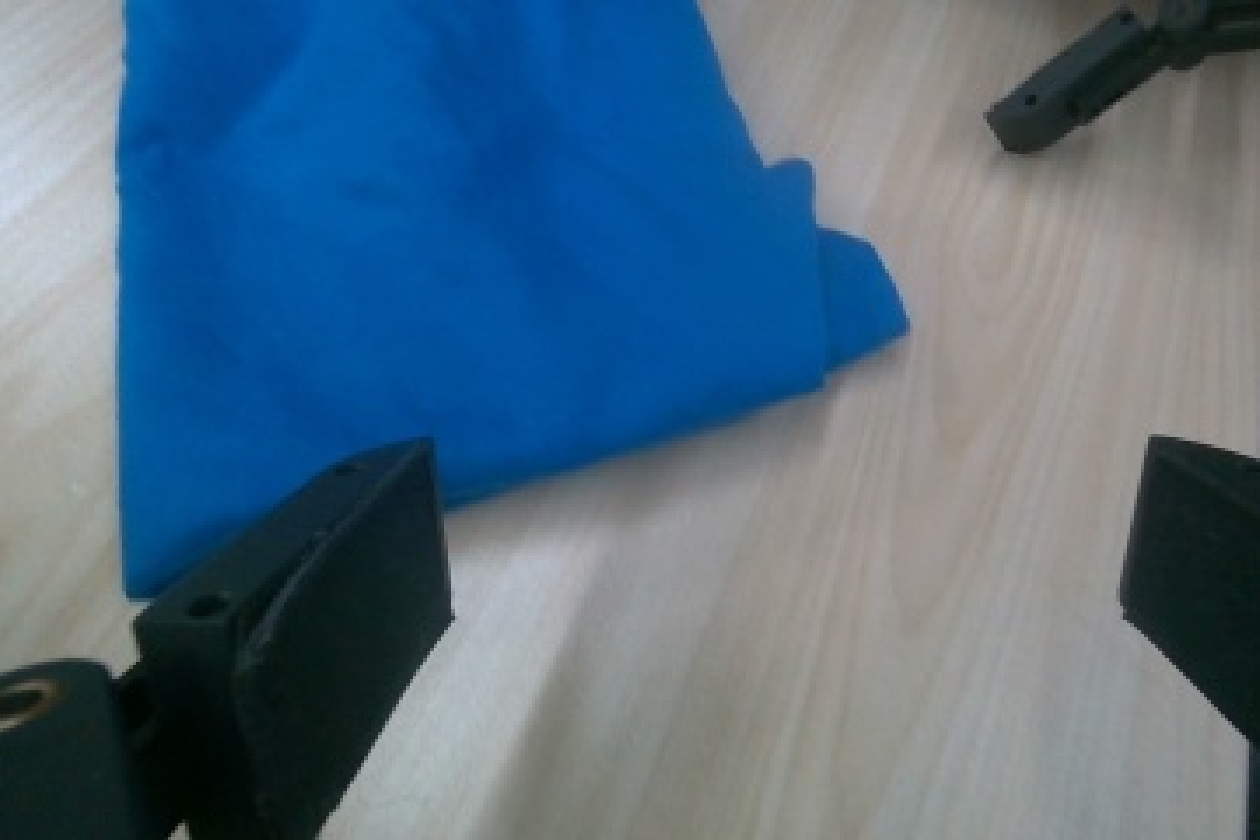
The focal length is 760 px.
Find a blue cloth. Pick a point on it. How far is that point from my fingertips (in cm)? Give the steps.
Where the fingertips would meet: at (776, 463), depth: about 11.2 cm
Blue cloth: at (474, 243), depth: about 16.4 cm
Ahead = object depth - fingertip depth = 16.4 - 11.2 = 5.2 cm
Right of the fingertips: about -6.0 cm
Down from the fingertips: about -4.5 cm
Straight-line distance = sqrt(ahead^2 + right^2 + down^2) = sqrt(5.2^2 + (-6.0)^2 + (-4.5)^2) = 9.1 cm
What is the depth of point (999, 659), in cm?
15.1
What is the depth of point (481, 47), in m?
0.192
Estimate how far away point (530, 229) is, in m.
0.167
